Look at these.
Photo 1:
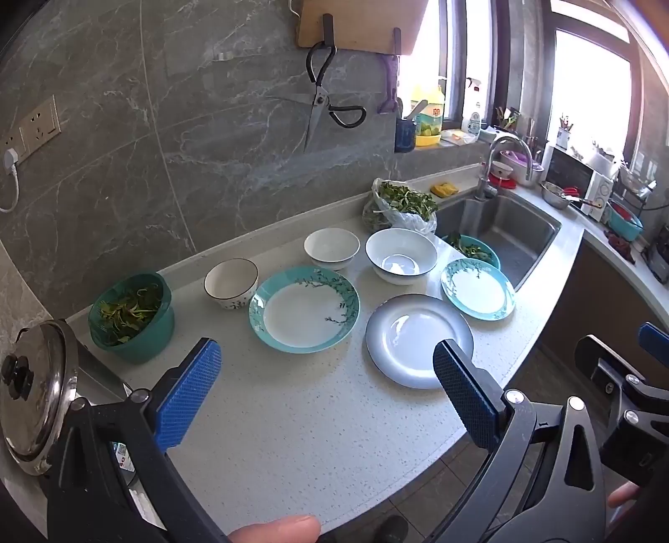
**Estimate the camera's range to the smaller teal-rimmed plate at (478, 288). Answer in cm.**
53.3

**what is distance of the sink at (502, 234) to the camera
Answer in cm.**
103.3

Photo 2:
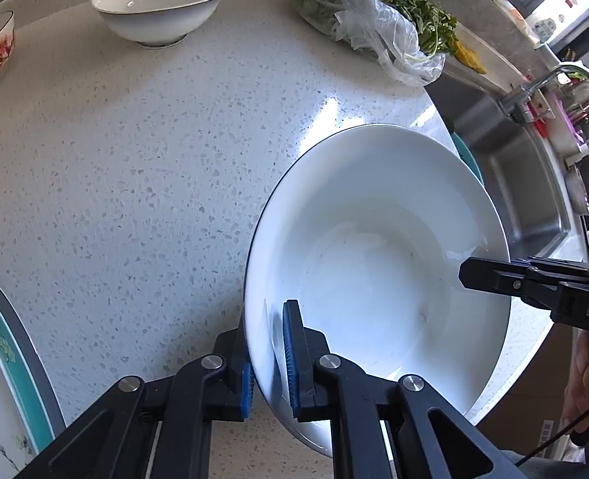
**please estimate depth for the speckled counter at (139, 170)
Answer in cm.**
16.6

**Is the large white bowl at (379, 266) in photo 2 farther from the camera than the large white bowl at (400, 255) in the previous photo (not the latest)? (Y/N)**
N

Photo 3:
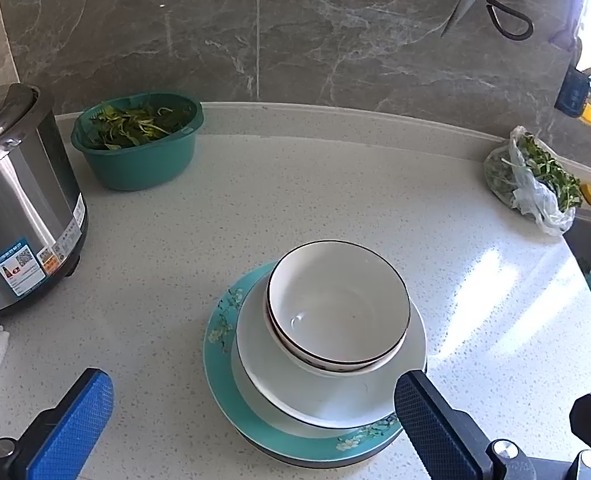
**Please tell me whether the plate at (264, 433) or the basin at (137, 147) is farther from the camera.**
basin

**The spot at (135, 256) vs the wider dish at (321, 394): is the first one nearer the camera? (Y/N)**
N

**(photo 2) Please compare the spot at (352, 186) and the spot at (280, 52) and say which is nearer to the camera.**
spot at (352, 186)

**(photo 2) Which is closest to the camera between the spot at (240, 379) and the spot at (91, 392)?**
spot at (240, 379)

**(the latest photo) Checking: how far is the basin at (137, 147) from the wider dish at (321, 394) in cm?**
40.3

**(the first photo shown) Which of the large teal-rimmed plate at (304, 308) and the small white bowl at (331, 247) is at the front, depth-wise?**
large teal-rimmed plate

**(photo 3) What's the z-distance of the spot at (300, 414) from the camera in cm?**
19.8

